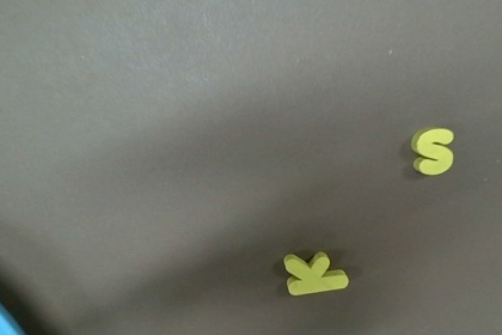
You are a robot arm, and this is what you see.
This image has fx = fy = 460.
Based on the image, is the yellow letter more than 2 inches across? no
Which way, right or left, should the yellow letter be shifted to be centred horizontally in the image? left
